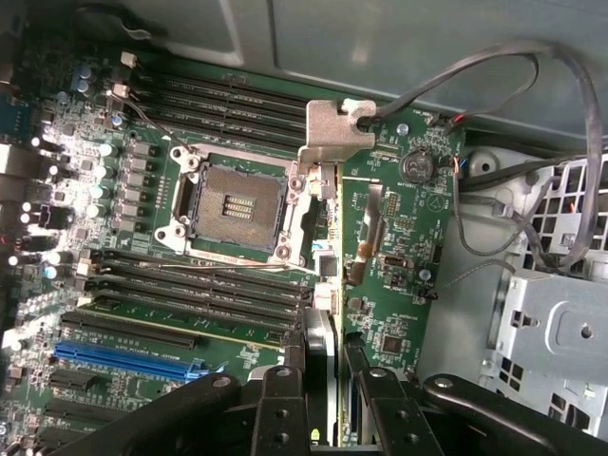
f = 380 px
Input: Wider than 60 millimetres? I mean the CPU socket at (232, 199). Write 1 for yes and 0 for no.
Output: 1
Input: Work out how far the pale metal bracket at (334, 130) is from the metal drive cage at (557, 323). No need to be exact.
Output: The distance is about 14 centimetres.
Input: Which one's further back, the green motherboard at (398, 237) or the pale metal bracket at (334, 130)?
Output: Looks like the green motherboard.
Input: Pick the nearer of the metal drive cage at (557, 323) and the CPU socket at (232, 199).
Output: The metal drive cage is closer to the camera.
